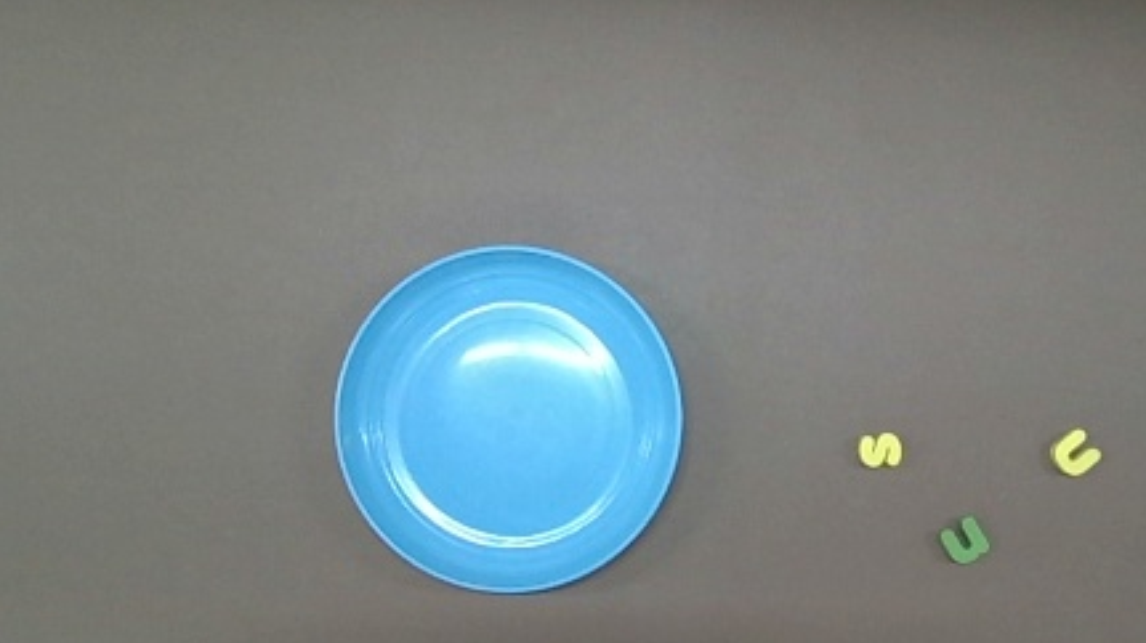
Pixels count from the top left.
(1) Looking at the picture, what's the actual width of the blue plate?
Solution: 19.6 cm.
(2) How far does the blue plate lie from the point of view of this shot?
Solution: 60.3 cm.
